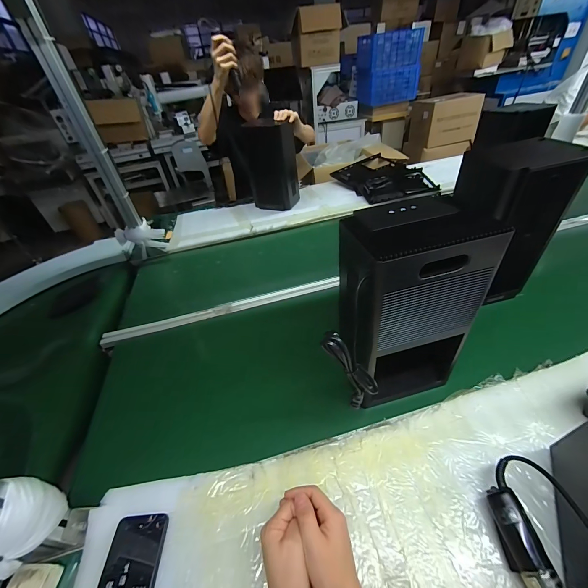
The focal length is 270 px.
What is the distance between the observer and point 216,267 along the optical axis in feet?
3.367

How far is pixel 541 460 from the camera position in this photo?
1.428 ft

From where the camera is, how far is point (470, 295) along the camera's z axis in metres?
0.406

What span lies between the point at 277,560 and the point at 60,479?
49.2cm

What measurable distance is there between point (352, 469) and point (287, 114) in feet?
3.985

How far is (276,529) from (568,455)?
17.11 inches

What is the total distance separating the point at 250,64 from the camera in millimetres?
1216

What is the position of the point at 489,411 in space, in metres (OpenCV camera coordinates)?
(0.360, 0.216, 0.500)

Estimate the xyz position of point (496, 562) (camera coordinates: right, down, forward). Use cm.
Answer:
(26.6, 35.1, 35.7)

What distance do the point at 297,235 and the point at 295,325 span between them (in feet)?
1.452

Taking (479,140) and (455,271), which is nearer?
(455,271)

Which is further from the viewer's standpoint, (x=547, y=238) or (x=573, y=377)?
(x=547, y=238)

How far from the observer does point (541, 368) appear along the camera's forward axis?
22.14 inches

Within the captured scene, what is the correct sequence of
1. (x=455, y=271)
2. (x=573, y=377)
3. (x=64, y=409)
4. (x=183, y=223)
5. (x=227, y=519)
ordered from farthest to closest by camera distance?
(x=183, y=223)
(x=64, y=409)
(x=573, y=377)
(x=227, y=519)
(x=455, y=271)

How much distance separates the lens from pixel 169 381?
0.651 m

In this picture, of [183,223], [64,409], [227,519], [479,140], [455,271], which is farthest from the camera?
[183,223]

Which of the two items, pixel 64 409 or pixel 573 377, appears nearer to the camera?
pixel 573 377

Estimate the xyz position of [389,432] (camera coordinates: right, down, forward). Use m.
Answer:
(0.170, 0.247, 0.485)

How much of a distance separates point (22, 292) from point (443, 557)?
4.594 ft

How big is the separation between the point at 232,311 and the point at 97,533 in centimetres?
49.6

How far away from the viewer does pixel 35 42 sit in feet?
2.178

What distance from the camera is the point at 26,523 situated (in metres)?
0.332

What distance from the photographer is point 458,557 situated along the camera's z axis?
36.3 cm
